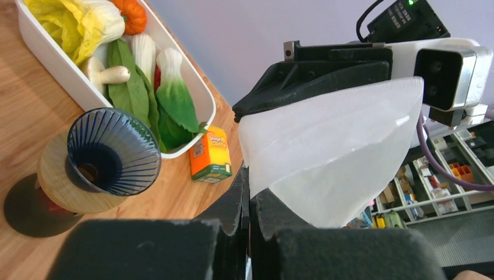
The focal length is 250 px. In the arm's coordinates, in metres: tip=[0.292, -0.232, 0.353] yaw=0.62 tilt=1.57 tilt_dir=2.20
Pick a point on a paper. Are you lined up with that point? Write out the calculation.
Paper: at (324, 145)
Spot straight below the gripper: (249, 171)
Error right in the picture ≈ 0.010 m
Error up in the picture ≈ 0.004 m
Picture right, in the arm's axes = (cos(yaw), sin(yaw)) = (cos(0.62), sin(0.62)) = (0.814, 0.581)
Picture up, in the arm's axes = (-sin(yaw), cos(yaw)) = (-0.581, 0.814)
Move = error right × picture right + error up × picture up = 0.010 × (0.814, 0.581) + 0.004 × (-0.581, 0.814) = (0.006, 0.009) m
New position = tip + move = (0.292, -0.232) + (0.006, 0.009) = (0.298, -0.223) m
Length of the move = √(0.006² + 0.009²) = 0.011 m
Lined up (within 0.02 m)? 0.011 < 0.02, so yes
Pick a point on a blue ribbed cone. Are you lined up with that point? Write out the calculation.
Blue ribbed cone: at (112, 143)
Spot straight below the gripper: (249, 171)
Error right in the picture ≈ -0.029 m
Error up in the picture ≈ 0.103 m
Picture right, in the arm's axes = (cos(yaw), sin(yaw)) = (cos(0.62), sin(0.62)) = (0.814, 0.581)
Picture up, in the arm's axes = (-sin(yaw), cos(yaw)) = (-0.581, 0.814)
Move = error right × picture right + error up × picture up = -0.029 × (0.814, 0.581) + 0.103 × (-0.581, 0.814) = (-0.083, 0.067) m
New position = tip + move = (0.292, -0.232) + (-0.083, 0.067) = (0.209, -0.165) m
Length of the move = √((-0.083)² + 0.067²) = 0.107 m
Lined up (within 0.02 m)? 0.107 ≥ 0.02, so no
